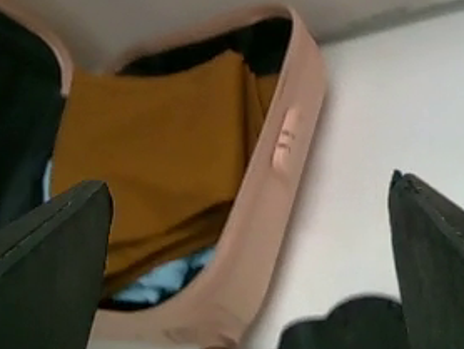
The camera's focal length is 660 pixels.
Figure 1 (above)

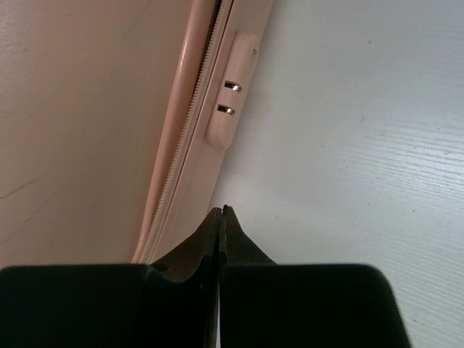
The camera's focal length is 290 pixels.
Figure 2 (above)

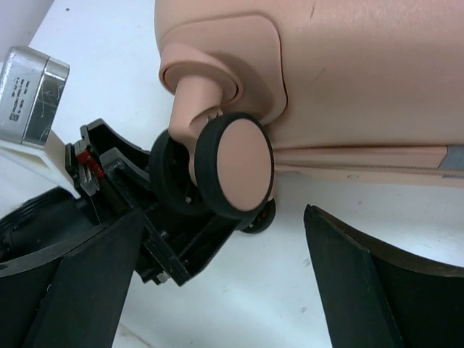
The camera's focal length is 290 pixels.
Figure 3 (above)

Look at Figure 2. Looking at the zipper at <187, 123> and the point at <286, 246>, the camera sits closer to the zipper at <187, 123>.
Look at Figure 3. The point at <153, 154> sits 6.3 inches from the camera.
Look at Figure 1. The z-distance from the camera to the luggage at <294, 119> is 26.6 inches.
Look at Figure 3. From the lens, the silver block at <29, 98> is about 5.3 inches away.
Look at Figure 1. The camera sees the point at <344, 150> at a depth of 28.8 inches.
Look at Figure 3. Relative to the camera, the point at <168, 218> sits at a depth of 7.1 inches.
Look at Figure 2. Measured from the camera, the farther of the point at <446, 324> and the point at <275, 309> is the point at <446, 324>.
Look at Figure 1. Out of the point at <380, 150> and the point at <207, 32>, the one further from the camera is the point at <207, 32>.
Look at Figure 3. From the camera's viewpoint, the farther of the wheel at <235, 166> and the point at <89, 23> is the point at <89, 23>.
